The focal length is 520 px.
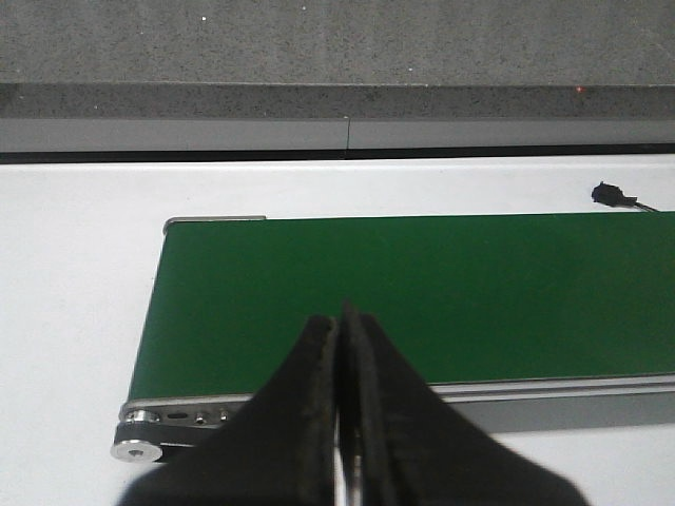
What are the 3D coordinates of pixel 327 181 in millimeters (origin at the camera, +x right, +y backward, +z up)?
(-12, -559, 52)

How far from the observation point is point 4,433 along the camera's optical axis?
352 mm

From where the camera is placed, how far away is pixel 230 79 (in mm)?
517

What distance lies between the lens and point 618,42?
0.61 meters

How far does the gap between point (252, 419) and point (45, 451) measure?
13.81 inches

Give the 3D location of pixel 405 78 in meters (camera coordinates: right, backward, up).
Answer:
(0.069, -0.532, 0.155)

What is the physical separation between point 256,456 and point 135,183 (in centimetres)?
52.9

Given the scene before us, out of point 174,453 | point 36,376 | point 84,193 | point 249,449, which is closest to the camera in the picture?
point 249,449

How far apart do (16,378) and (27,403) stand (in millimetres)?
24

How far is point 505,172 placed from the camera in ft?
1.90

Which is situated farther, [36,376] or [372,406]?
[36,376]

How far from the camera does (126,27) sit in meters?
0.59

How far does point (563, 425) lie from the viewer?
14.63 inches

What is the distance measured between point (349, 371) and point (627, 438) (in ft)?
1.14

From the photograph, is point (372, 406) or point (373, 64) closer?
point (372, 406)

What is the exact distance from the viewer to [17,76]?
0.50m

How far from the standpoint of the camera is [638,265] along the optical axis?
1.289 feet

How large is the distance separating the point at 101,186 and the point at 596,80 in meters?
0.53

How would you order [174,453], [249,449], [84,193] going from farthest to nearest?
[84,193] > [174,453] > [249,449]

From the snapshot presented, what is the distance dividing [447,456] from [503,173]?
54.9cm

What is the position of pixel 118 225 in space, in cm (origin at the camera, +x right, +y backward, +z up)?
(-21.0, -49.7, 0.4)

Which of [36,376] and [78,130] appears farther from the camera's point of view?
[78,130]

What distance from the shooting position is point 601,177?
0.58 metres
